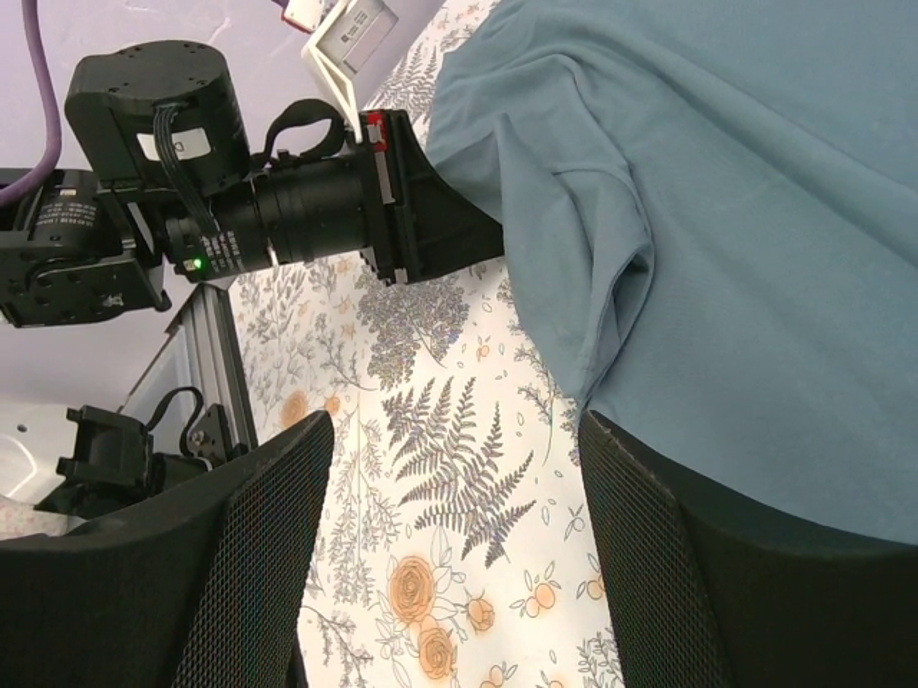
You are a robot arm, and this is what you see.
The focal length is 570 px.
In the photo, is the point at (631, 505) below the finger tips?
yes
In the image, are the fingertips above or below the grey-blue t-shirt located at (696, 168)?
below
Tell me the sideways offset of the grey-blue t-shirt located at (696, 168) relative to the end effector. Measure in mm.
134 right
